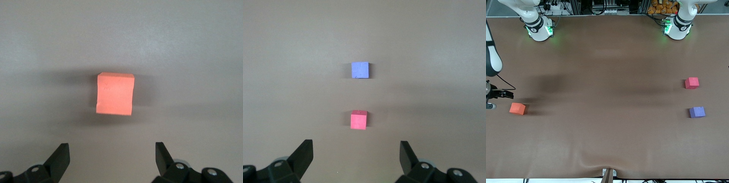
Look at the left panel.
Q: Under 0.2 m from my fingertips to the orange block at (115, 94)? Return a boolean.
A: True
